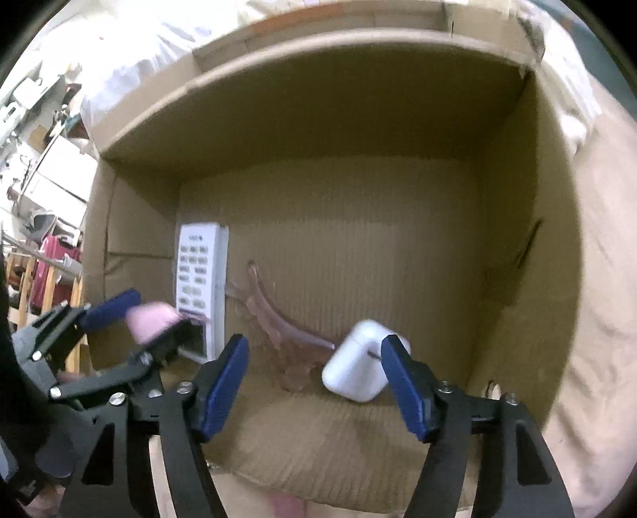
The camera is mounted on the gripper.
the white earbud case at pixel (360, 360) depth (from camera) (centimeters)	14
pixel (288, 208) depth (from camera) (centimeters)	18
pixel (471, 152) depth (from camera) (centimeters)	12
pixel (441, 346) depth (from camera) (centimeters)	15
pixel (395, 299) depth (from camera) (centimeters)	16
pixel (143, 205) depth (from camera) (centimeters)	18
